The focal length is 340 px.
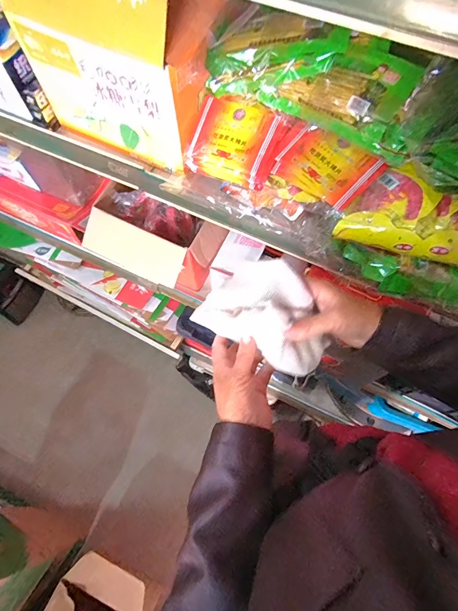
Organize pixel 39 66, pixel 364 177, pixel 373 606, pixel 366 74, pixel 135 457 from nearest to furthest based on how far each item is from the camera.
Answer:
pixel 373 606
pixel 366 74
pixel 364 177
pixel 39 66
pixel 135 457

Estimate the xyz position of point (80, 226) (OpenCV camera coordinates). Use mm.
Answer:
(-394, -209, 902)

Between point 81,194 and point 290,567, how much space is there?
0.951 metres

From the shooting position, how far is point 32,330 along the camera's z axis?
1274 millimetres

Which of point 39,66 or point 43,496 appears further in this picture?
point 43,496

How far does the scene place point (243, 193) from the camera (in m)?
0.635

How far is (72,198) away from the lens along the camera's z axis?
0.925 metres

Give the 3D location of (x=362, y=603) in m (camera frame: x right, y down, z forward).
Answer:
(0.070, 0.156, 0.178)

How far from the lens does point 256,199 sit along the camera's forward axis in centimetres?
63.9

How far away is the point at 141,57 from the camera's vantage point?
481 millimetres

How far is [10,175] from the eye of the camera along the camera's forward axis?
3.003 ft

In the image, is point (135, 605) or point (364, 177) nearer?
point (364, 177)

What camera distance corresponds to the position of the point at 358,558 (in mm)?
201

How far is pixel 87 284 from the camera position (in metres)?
1.072

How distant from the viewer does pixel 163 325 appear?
1069mm

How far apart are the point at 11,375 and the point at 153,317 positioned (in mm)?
603

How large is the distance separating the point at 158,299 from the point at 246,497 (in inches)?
31.40

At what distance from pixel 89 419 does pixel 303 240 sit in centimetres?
106.7

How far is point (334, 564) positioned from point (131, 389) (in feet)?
3.937

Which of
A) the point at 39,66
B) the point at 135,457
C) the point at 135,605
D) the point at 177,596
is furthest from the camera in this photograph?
the point at 135,457

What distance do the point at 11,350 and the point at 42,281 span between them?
27.8cm

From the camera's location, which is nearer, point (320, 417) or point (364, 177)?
point (364, 177)

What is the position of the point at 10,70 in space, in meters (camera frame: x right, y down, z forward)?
(-0.396, -0.427, 0.617)
